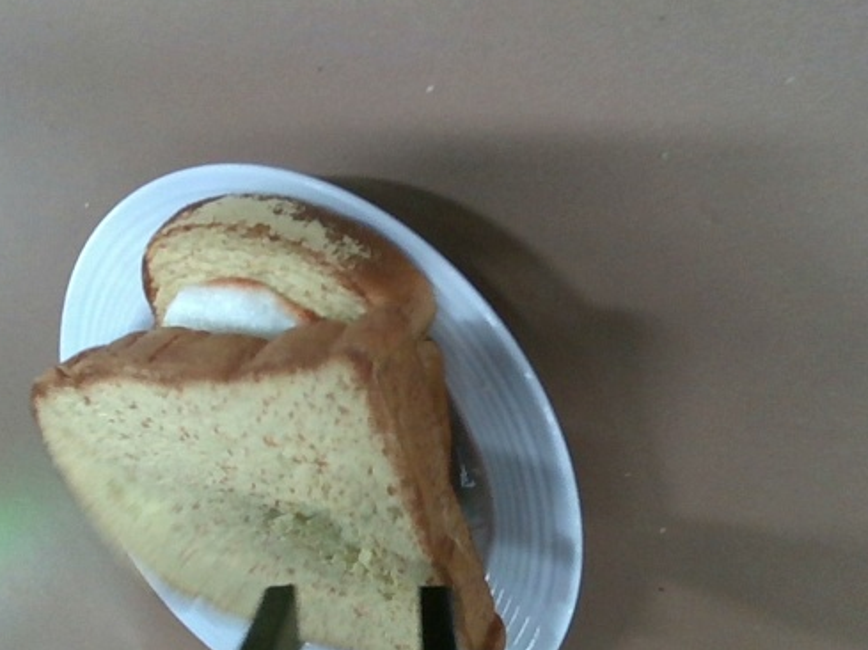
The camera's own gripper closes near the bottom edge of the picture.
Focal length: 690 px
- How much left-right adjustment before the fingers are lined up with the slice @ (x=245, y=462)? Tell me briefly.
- About 0.033 m to the left, I think.
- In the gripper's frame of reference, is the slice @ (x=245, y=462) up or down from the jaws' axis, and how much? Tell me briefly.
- It's 0.030 m up.
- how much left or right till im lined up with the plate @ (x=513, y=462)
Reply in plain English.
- 0.043 m to the right to line up with the plate.
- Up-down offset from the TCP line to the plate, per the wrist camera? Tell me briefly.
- 0.030 m up relative to the gripper axis.
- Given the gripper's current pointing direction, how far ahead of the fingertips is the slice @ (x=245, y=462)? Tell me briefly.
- 0.034 m more.
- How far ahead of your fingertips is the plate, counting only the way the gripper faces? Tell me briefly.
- Estimated 0.037 m.
